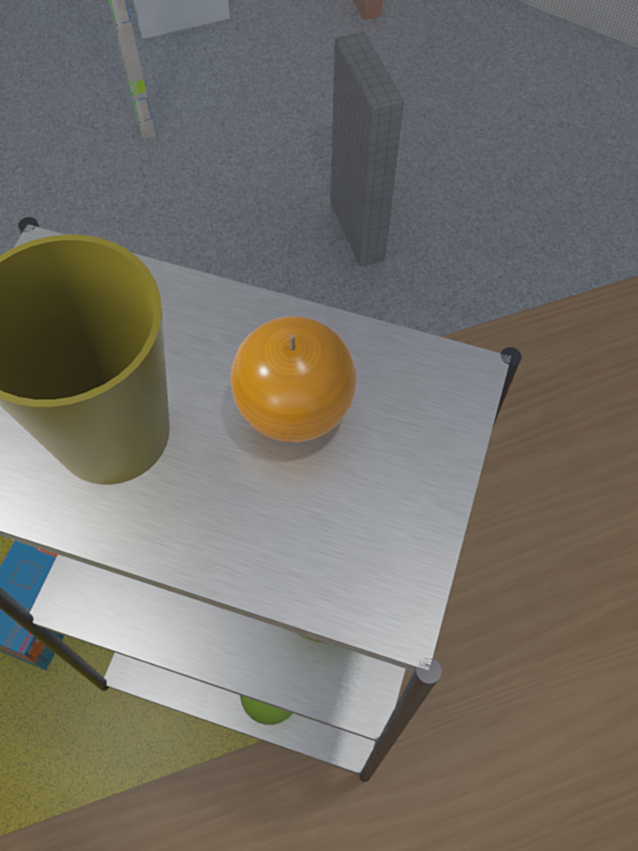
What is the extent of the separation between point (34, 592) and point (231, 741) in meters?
0.253

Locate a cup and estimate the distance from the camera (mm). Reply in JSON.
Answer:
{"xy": [80, 346], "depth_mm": 419}

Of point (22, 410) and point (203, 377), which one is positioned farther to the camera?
point (203, 377)

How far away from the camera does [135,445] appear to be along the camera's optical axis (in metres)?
0.393

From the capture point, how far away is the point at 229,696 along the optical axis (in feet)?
2.926

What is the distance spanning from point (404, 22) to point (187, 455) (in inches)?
105.44

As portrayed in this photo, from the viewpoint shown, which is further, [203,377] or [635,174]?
[635,174]

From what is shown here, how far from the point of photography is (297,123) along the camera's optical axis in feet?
8.343

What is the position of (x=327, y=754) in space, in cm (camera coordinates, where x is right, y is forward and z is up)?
(0.9, 86.7, -33.2)

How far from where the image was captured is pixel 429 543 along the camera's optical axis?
41.4cm

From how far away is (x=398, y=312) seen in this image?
2.240 m

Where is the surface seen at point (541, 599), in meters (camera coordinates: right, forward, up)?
(0.247, 0.952, -0.193)

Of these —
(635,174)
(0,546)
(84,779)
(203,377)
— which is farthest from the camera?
(635,174)

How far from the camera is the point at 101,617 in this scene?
2.174 ft

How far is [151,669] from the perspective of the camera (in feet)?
2.965

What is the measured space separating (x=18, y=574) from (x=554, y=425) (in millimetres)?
640

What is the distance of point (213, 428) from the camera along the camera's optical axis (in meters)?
0.441

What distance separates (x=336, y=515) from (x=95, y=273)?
0.160 m
